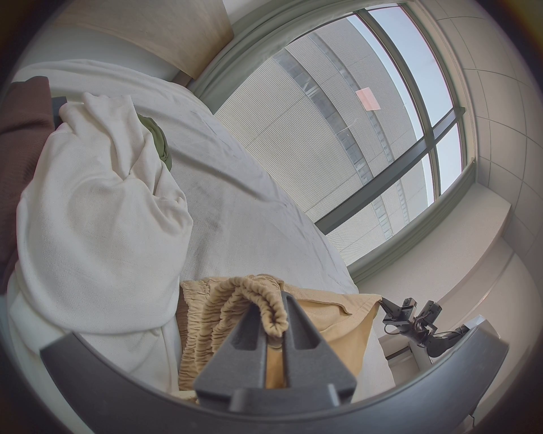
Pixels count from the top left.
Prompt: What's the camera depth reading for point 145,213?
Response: 0.10 meters

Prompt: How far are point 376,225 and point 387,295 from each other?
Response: 0.93 meters

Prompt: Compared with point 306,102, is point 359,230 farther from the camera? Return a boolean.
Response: true

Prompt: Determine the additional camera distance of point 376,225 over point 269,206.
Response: 0.87 meters

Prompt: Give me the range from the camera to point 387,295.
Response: 1.38 meters

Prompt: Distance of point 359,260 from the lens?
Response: 1.58 meters

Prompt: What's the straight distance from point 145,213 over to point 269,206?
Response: 0.43 meters

